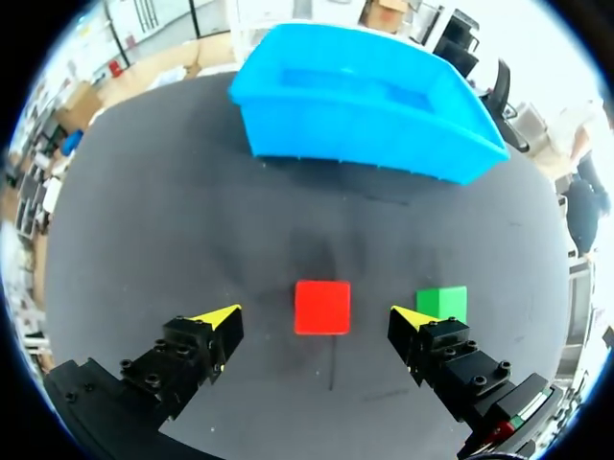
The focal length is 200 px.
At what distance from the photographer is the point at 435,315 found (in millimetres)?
115

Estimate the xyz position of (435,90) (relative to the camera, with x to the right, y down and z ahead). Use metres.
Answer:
(0.165, -0.199, 0.190)

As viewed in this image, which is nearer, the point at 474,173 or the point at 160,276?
the point at 160,276

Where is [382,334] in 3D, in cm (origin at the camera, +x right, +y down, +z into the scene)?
(4.9, 7.4, 13.0)

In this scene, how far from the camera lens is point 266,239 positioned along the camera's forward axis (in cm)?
13.9

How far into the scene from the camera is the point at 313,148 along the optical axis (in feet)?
0.482

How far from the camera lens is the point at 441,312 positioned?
11.1cm

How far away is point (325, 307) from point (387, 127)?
0.393ft

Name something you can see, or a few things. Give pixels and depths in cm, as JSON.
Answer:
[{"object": "red cube", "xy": [323, 308], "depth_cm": 10.5}, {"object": "green cube", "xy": [441, 304], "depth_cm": 11.2}, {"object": "blue box", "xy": [362, 101], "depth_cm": 9.6}]

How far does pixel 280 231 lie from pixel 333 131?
0.080 meters

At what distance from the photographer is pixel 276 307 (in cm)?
12.9

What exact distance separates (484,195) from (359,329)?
0.214 metres

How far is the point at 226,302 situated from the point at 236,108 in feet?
0.611

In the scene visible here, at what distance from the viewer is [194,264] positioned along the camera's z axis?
0.128 meters

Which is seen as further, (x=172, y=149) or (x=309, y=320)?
(x=172, y=149)

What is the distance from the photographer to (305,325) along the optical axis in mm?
102

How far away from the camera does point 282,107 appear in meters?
0.105

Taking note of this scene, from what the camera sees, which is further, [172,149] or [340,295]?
[172,149]
